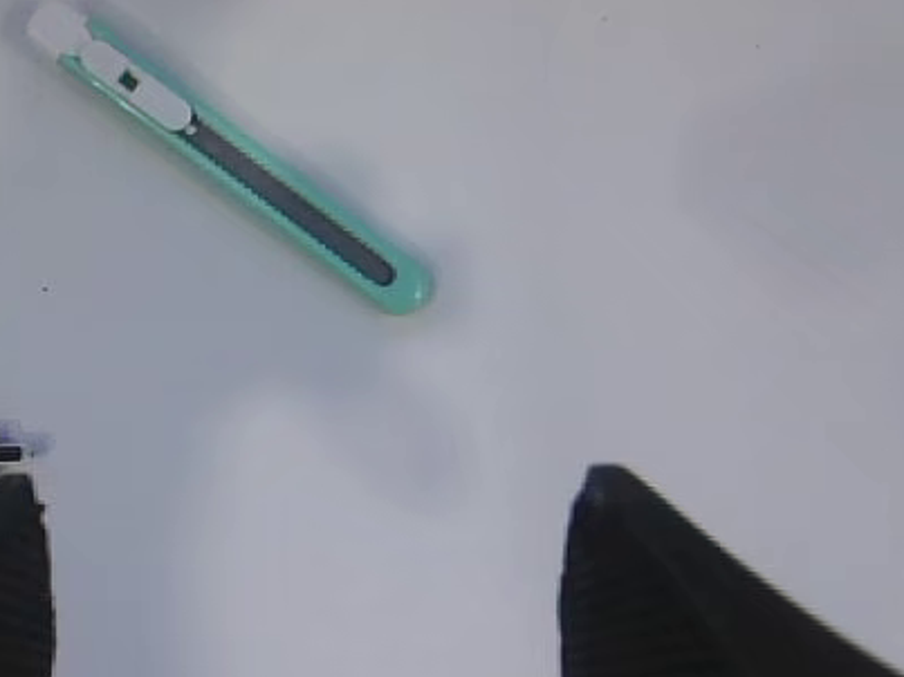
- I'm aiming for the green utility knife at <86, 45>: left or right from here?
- Left, no doubt.
